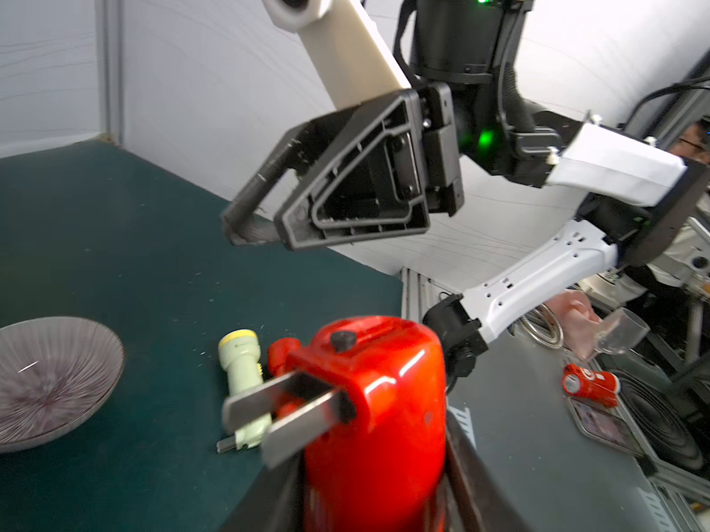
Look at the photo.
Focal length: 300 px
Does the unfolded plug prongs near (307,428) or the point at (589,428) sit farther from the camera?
the point at (589,428)
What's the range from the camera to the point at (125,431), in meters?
0.307 meters
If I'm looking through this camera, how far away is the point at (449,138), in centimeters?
15.6 centimeters
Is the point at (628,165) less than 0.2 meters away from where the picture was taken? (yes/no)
no
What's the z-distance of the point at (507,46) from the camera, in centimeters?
18.2 centimeters
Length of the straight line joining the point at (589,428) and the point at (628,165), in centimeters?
49.8 centimeters
